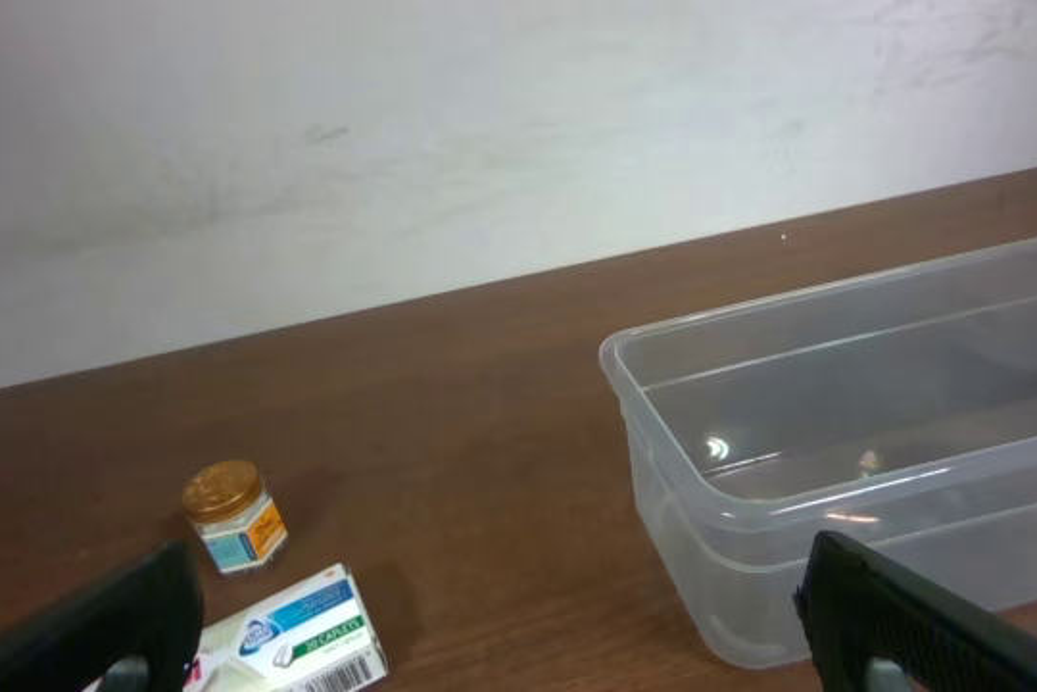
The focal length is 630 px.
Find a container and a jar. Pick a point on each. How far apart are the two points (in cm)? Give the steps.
Container: at (861, 406), depth ≈ 34.5 cm
Jar: at (225, 498), depth ≈ 31.5 cm
Difference across the image ≈ 34.3 cm
Depth difference = 34.5 - 31.5 = 3.0 cm
Total distance = √(difference across the image² + depth difference²) = √(34.3² + 3.0²) = 34.4 cm
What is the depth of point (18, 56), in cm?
46.9
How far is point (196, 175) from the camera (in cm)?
53.1
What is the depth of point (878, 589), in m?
0.077
